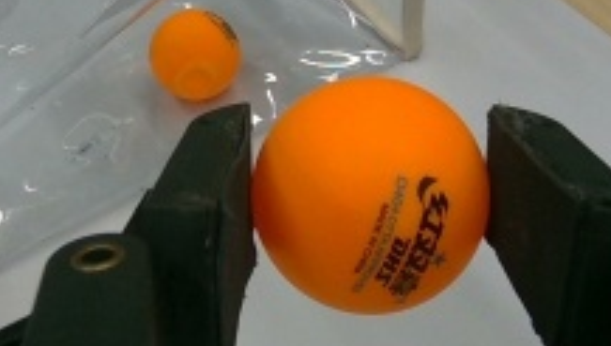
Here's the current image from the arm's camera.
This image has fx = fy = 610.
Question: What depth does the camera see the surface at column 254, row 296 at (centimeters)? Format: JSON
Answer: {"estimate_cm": 23.2}

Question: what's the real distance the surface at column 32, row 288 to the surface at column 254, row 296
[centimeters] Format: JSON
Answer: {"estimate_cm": 8.1}

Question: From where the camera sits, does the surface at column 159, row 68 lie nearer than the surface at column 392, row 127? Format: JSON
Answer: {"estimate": false}

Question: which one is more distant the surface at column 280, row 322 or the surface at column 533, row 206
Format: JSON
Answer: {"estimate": "surface at column 280, row 322"}

